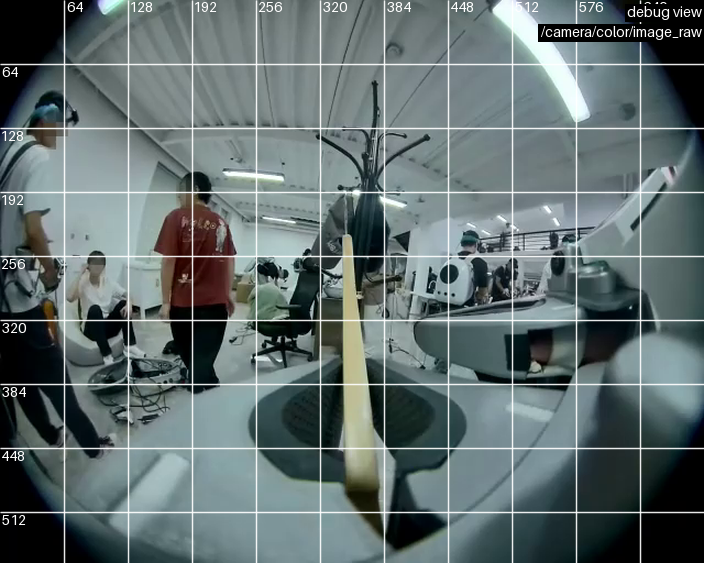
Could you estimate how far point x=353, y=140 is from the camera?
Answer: Approximately 2.00 m
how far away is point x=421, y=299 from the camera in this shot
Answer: Approximately 4.06 m
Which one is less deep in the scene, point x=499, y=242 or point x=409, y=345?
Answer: Point x=409, y=345
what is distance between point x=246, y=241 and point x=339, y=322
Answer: Approximately 4.41 m
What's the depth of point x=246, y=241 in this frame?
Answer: Approximately 4.55 m
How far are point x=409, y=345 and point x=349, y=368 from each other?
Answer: Approximately 2.86 m
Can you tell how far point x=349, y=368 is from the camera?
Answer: Approximately 0.10 m
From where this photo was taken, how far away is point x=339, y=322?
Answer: Approximately 1.87 m
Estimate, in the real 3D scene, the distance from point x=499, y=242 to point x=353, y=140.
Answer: Approximately 4.75 m
